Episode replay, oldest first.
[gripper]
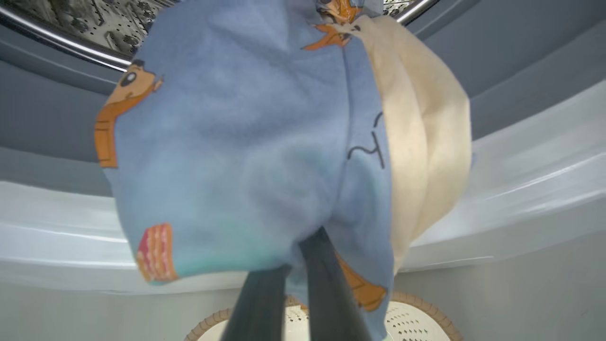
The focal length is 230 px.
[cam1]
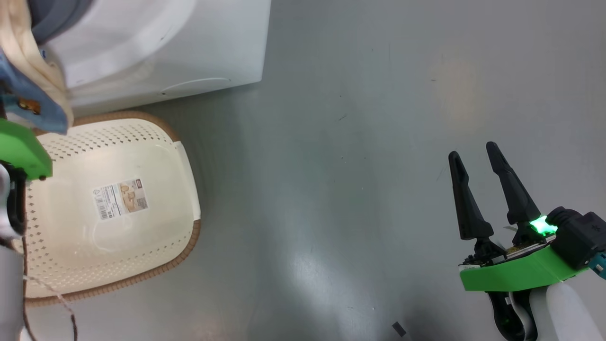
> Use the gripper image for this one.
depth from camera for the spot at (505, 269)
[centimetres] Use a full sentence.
The spot at (505, 269) lies at roughly 34.1 cm from the camera.
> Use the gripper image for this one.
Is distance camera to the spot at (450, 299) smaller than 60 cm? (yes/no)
yes
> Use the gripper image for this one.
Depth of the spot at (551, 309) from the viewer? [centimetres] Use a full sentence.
Relative to the camera, the spot at (551, 309) sits at a depth of 30.6 cm.
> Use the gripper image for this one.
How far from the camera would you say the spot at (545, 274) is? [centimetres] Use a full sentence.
The camera is separated from the spot at (545, 274) by 33.1 cm.
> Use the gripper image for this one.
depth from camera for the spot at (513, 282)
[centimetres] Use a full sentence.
The camera is separated from the spot at (513, 282) by 33.1 cm.
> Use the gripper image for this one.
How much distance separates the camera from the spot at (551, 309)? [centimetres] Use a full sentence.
The photo places the spot at (551, 309) at a depth of 30.6 cm.
